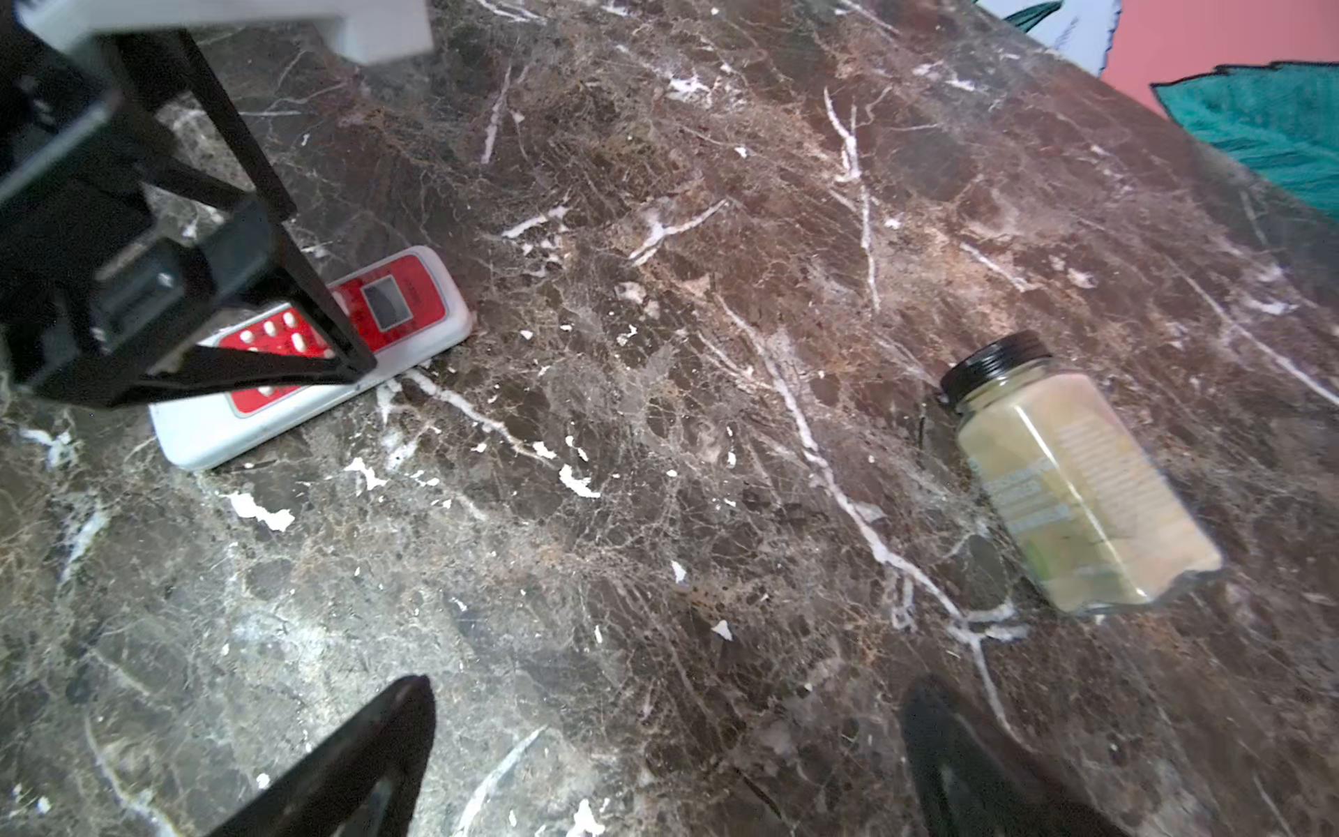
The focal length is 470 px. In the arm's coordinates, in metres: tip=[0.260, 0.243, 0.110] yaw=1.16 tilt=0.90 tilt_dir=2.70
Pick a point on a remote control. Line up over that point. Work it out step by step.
Remote control: at (425, 326)
Spot straight below the gripper: (649, 686)
Gap right in the image ≈ -0.106 m
Gap up in the image ≈ 0.143 m
Image right, in the arm's axes = (cos(yaw), sin(yaw)) = (cos(1.16), sin(1.16)) = (0.399, 0.917)
Image up, in the arm's axes = (-sin(yaw), cos(yaw)) = (-0.917, 0.399)
Move = gap right · image right + gap up · image up = -0.106 · (0.399, 0.917) + 0.143 · (-0.917, 0.399) = (-0.173, -0.040) m
Goal = tip + move = (0.260, 0.243) + (-0.173, -0.040) = (0.087, 0.203) m
Distance to move = √((-0.173)² + (-0.040)²) = 0.178 m
Lined up already (within 0.02 m)? 0.178 ≥ 0.02, so no
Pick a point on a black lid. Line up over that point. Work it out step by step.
Black lid: at (995, 367)
Spot straight below the gripper: (649, 686)
Gap right in the image ≈ 0.146 m
Gap up in the image ≈ 0.113 m
Image right, in the arm's axes = (cos(yaw), sin(yaw)) = (cos(1.16), sin(1.16)) = (0.399, 0.917)
Image up, in the arm's axes = (-sin(yaw), cos(yaw)) = (-0.917, 0.399)
Move = gap right · image right + gap up · image up = 0.146 · (0.399, 0.917) + 0.113 · (-0.917, 0.399) = (-0.045, 0.179) m
Goal = tip + move = (0.260, 0.243) + (-0.045, 0.179) = (0.215, 0.422) m
Distance to move = √((-0.045)² + 0.179²) = 0.185 m
Lined up already (within 0.02 m)? 0.185 ≥ 0.02, so no
